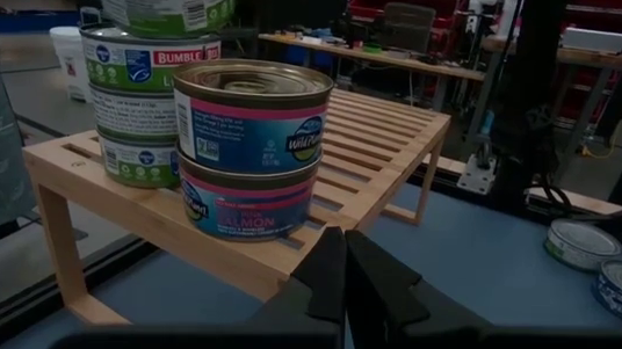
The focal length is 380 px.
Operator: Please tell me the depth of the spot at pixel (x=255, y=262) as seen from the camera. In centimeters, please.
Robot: 19.6 cm
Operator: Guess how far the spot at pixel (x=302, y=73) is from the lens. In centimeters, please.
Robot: 21.9 cm
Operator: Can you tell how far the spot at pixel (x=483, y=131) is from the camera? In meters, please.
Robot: 2.639 m
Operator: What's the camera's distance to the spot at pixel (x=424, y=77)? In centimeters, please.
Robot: 280.0 cm
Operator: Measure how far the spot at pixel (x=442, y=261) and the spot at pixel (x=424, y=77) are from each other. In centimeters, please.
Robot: 254.4 cm
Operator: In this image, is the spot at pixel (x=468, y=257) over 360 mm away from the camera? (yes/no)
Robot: yes
